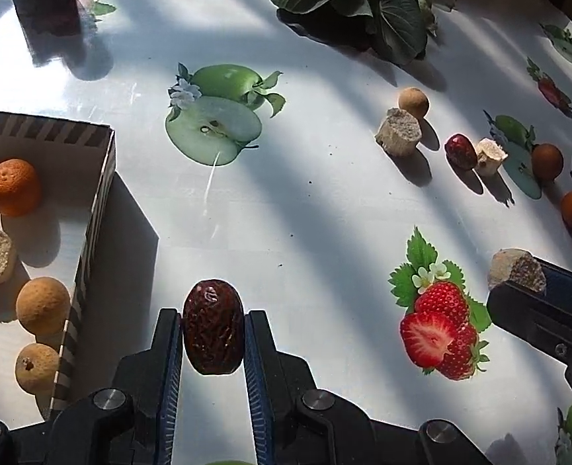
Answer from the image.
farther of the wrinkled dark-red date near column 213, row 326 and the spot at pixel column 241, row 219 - The spot at pixel column 241, row 219.
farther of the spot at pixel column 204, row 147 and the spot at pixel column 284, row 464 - The spot at pixel column 204, row 147.
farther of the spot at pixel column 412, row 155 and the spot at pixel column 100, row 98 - The spot at pixel column 412, row 155.
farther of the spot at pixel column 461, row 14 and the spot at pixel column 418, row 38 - The spot at pixel column 461, row 14.
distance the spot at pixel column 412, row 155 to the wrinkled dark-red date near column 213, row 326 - 216mm.
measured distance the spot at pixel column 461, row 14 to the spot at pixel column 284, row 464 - 520mm.
